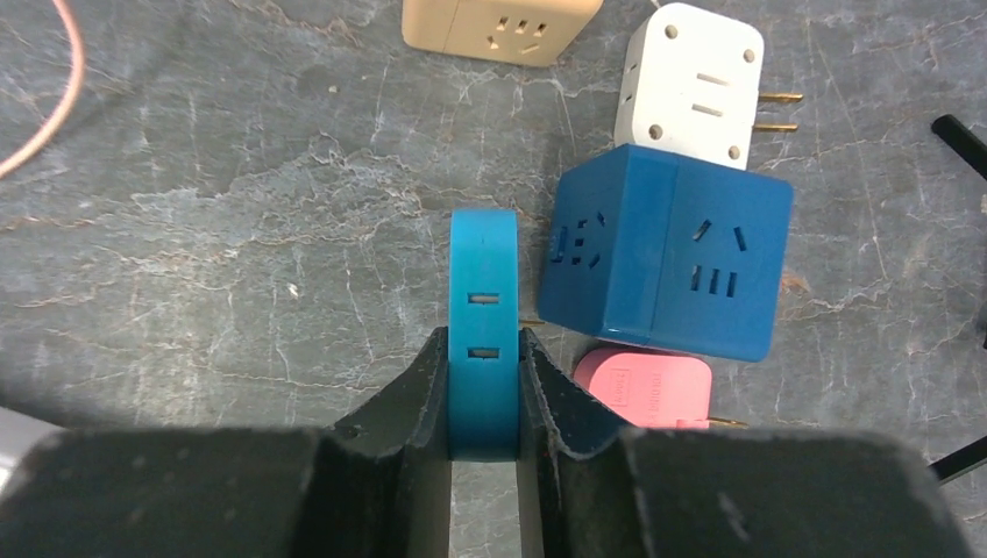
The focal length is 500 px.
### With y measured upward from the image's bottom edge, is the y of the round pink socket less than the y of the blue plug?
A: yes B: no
A: yes

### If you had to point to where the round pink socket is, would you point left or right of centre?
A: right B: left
A: right

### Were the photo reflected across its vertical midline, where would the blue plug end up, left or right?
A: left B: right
A: left

